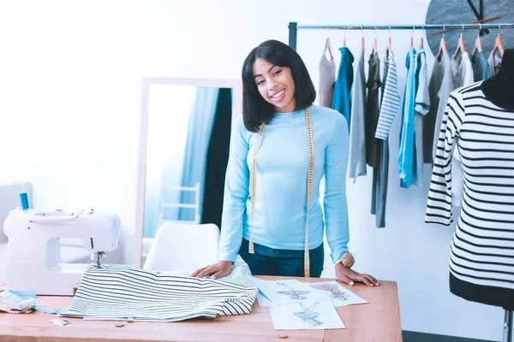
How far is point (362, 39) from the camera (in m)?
3.015
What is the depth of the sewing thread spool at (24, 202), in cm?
173.9
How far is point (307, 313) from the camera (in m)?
1.539
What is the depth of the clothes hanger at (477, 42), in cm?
283.6
